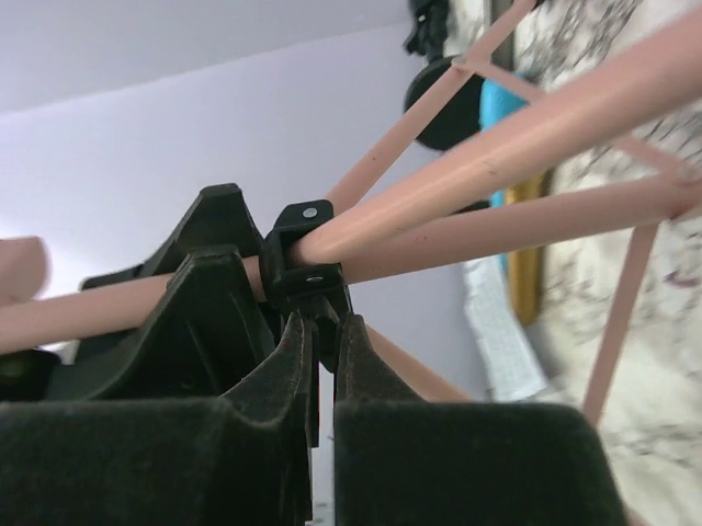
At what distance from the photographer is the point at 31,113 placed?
0.86 meters

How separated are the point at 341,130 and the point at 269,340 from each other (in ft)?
2.42

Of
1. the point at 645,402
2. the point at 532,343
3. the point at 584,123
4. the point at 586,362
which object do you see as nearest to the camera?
the point at 584,123

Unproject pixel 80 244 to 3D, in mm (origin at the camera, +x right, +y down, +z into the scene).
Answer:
(-554, -43, 861)

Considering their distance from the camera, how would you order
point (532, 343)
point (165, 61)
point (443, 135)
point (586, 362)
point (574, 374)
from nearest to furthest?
point (586, 362) → point (574, 374) → point (443, 135) → point (532, 343) → point (165, 61)

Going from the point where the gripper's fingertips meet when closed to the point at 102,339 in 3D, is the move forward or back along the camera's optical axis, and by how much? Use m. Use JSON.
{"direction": "forward", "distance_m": 0.036}

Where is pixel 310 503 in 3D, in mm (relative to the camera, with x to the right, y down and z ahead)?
(-7, 40, 72)

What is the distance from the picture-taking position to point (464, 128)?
48.4 centimetres

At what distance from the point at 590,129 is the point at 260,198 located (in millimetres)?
816

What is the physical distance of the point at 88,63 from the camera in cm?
76.2

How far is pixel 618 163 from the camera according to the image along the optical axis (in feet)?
0.95

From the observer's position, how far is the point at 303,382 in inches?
3.41

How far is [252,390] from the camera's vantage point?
81 mm

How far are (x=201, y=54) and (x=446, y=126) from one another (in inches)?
22.36

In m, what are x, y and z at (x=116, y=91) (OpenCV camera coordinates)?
(-0.483, -0.355, 0.864)

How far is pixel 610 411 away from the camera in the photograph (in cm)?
37.2

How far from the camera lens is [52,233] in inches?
33.94

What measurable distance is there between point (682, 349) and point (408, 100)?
1.106 ft

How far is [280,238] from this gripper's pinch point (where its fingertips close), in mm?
36

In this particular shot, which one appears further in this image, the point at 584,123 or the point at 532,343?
the point at 532,343

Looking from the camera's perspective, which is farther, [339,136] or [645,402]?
[339,136]

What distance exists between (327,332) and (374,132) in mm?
778

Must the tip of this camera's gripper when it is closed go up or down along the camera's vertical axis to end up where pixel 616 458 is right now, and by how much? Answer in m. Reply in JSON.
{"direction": "down", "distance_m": 0.152}

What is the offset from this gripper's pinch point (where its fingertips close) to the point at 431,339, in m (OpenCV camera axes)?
(0.155, 0.121, 0.681)

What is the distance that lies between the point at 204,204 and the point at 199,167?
0.78 m

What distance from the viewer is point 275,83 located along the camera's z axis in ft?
2.81

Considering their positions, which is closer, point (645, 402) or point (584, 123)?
point (584, 123)
